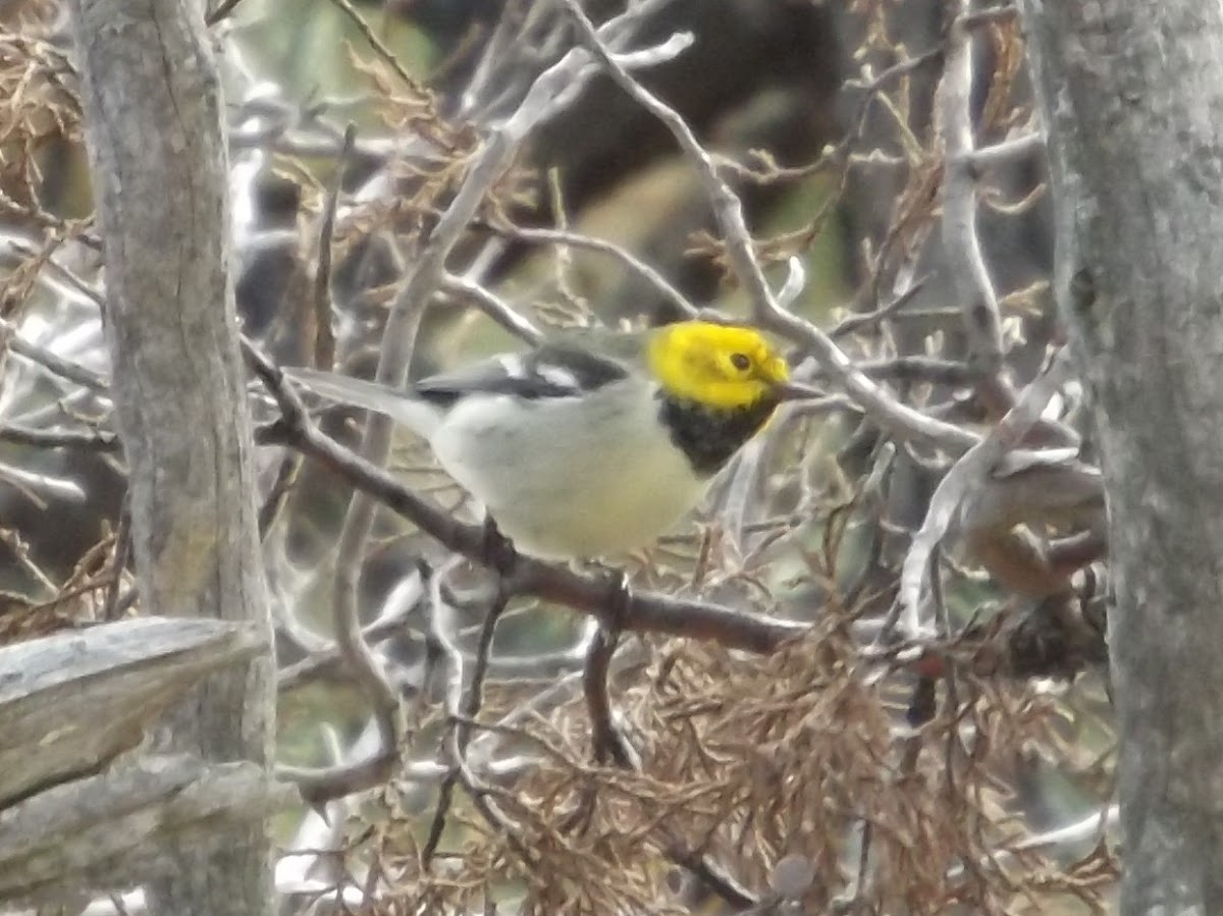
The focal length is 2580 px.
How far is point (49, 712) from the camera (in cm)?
39.4
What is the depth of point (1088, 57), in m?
0.410
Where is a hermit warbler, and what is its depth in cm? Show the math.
Location: (589, 427)
Endpoints: (288, 376), (809, 394)
Size in the image = sqrt((809 - 288)**2 + (394 - 376)**2) = 521 px
Real size ~ 12.4 cm
Depth = focal length * real size / size in the image = 2580 * 12.4 / 521 = 61.4 cm
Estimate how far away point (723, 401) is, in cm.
61.2
